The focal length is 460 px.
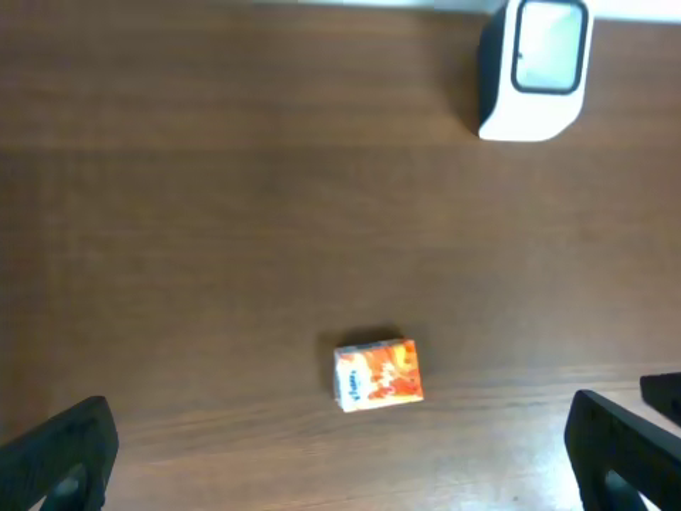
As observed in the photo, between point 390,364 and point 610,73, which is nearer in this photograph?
point 390,364

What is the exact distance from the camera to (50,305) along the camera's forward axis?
0.40 m

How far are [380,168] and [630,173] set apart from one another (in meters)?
0.29

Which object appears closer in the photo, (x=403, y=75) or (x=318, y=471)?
(x=318, y=471)

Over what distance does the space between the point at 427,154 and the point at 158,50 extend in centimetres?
28.0

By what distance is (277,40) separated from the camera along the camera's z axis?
0.46 m

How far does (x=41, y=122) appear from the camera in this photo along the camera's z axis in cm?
41.1

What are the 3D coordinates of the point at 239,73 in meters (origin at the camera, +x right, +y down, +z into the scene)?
(-0.098, -0.177, 0.447)

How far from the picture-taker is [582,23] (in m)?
0.41

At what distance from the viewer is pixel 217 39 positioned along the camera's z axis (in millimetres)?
448

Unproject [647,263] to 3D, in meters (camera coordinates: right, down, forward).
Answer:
(0.341, 0.009, 0.504)

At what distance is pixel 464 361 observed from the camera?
0.46 metres

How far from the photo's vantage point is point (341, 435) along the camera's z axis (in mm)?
428

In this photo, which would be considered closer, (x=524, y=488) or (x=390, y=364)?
(x=390, y=364)

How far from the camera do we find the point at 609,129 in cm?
51.4

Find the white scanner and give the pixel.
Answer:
(535, 70)

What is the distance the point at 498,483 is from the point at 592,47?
48.7 centimetres

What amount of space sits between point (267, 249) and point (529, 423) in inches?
12.40
